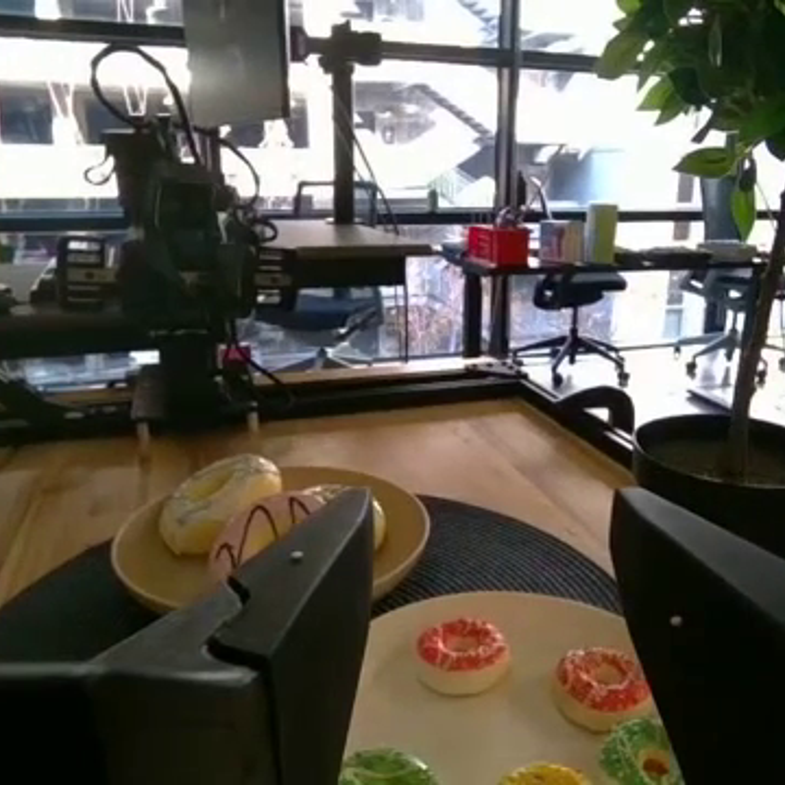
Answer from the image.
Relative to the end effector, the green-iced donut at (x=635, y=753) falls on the right.
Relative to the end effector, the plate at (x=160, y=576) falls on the left.
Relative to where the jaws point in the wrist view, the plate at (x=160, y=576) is 8 inches down.
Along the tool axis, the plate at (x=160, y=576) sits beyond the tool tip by 11 inches.
